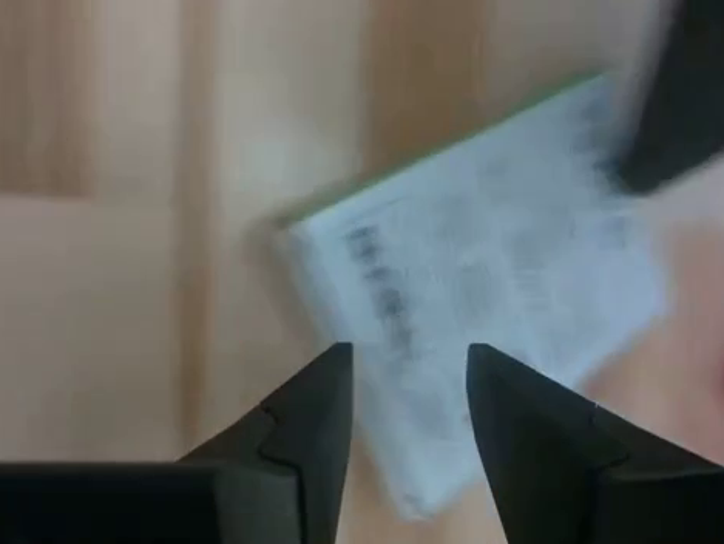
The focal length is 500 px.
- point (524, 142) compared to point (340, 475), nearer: Point (340, 475)
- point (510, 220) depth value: 13.8 centimetres
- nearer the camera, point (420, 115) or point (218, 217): Point (218, 217)
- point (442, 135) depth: 13.1 centimetres
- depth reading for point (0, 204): 8.8 centimetres
